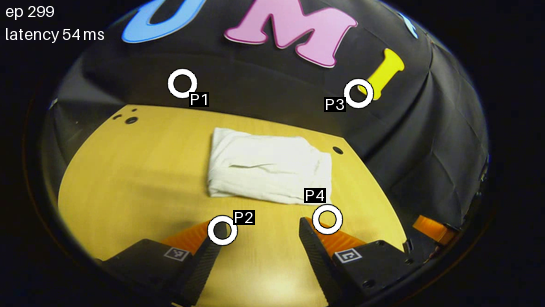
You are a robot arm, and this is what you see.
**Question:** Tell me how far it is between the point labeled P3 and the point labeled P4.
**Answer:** 50.4 cm.

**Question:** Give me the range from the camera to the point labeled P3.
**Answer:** 45.8 cm.

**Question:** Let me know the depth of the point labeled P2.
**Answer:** 12.1 cm.

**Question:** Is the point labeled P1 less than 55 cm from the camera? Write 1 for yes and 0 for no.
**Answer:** 1

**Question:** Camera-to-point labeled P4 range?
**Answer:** 30.3 cm.

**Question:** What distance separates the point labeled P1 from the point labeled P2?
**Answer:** 48.8 cm.

